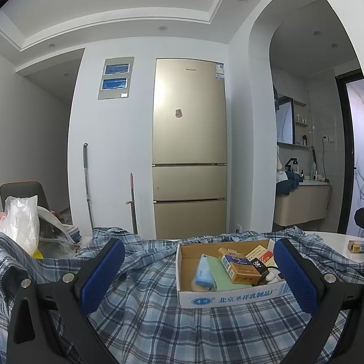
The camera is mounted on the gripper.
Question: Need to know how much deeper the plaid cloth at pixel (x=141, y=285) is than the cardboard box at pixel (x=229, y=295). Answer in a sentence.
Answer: The offset in depth of the plaid cloth at pixel (x=141, y=285) relative to the cardboard box at pixel (x=229, y=295) is 0.07 m.

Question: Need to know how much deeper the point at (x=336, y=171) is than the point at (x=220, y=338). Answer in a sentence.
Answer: The offset in depth of the point at (x=336, y=171) relative to the point at (x=220, y=338) is 1.34 m.

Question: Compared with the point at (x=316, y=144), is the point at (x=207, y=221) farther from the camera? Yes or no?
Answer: No

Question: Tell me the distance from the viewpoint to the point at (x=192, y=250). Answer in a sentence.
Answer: The range from the camera to the point at (x=192, y=250) is 0.41 m.

